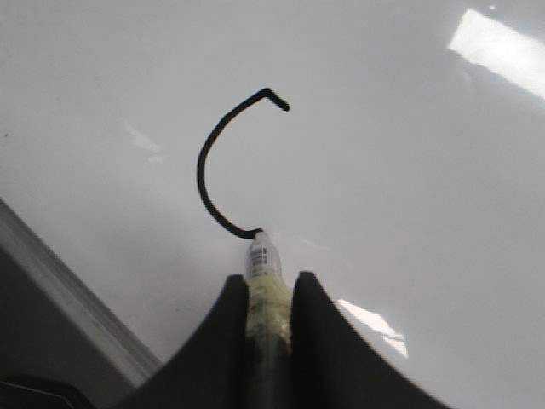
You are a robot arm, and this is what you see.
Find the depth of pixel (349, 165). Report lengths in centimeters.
Roughly 20.2 cm.
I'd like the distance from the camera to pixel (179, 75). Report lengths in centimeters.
Roughly 22.0 cm.
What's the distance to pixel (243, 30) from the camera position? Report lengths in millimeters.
Roughly 218 mm.
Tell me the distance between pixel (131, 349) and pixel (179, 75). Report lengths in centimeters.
Roughly 14.3 cm.
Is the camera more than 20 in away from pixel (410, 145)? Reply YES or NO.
NO.
